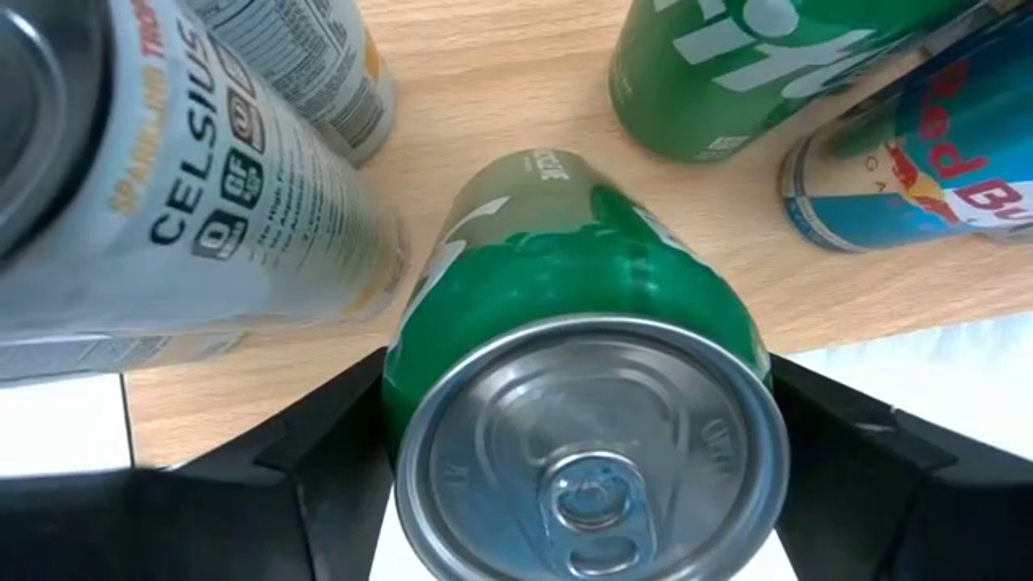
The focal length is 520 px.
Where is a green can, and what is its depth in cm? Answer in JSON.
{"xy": [583, 349], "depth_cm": 7.2}
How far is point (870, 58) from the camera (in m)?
0.12
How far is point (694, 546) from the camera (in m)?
0.08
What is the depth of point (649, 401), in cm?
7.5
